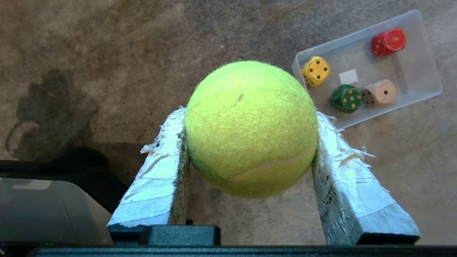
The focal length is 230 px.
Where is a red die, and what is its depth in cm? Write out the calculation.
Location: (389, 41)
Edge pixels: (384, 31), (392, 52)
Apparent span = √((392 − 384)² + (52 − 31)²) = 22 px
Real span ≈ 5.0 cm
Depth = focal length × real span / apparent span = 230 × 5.0 / 22 = 52.3 cm
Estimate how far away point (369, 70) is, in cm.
53.6
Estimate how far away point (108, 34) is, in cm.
53.8
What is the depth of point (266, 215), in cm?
56.5
